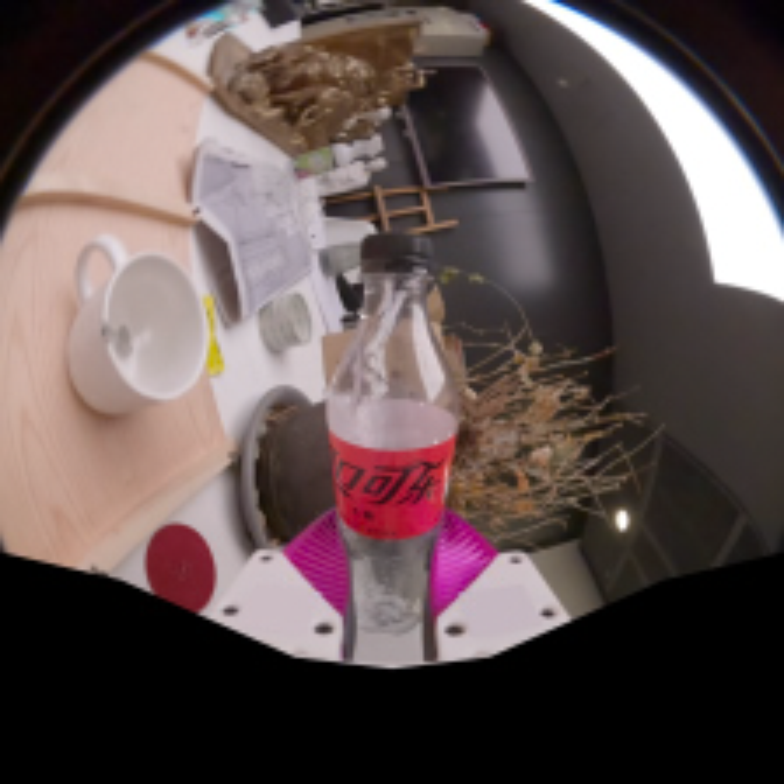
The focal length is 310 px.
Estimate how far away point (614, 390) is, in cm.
238.4
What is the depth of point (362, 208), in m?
2.12
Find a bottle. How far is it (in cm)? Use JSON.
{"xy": [393, 400], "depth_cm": 8.9}
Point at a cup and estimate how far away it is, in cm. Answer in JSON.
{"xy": [138, 341], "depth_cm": 17.1}
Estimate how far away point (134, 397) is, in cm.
11.5
